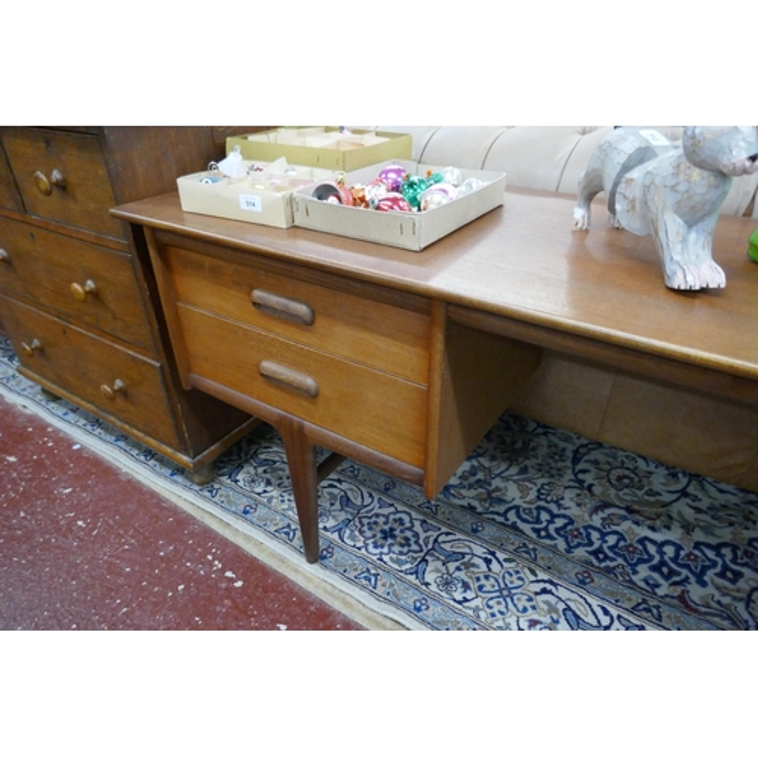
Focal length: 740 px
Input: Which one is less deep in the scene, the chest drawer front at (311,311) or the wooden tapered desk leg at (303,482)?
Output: The chest drawer front.
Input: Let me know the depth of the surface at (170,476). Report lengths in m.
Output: 1.749 metres.
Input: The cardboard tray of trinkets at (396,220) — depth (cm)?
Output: 109.7 centimetres.
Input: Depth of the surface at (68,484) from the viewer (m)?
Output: 1.731 metres.
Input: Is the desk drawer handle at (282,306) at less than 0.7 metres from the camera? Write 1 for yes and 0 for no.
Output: 0
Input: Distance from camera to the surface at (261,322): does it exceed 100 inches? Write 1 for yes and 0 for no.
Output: 0
